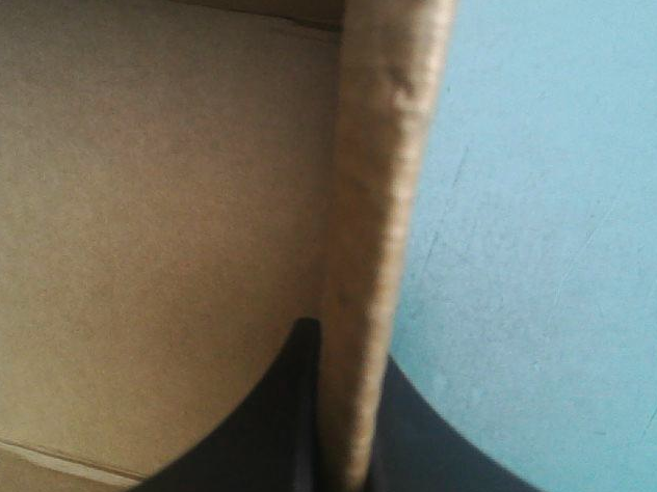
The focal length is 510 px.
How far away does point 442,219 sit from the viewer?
29.9 cm

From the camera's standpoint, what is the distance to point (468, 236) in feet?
0.977

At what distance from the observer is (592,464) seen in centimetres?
28.6

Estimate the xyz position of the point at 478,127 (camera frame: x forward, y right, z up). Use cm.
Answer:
(30.1, 8.9, 7.0)

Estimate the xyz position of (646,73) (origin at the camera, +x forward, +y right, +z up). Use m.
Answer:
(0.298, 0.185, 0.101)

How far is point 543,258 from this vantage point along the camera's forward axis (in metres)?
0.294

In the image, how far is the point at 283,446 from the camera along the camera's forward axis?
7.1 cm

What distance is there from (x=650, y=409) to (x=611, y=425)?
0.074 feet

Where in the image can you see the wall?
[386, 185]

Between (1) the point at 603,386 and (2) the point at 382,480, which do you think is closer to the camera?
(2) the point at 382,480

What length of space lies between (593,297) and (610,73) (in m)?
0.131

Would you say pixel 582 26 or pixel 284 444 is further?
pixel 582 26

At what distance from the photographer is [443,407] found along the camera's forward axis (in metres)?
0.292

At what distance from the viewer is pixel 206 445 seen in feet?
0.235

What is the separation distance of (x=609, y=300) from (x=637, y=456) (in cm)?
8.4

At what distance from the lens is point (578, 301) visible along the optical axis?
0.292 meters

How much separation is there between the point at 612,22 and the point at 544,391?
0.220m
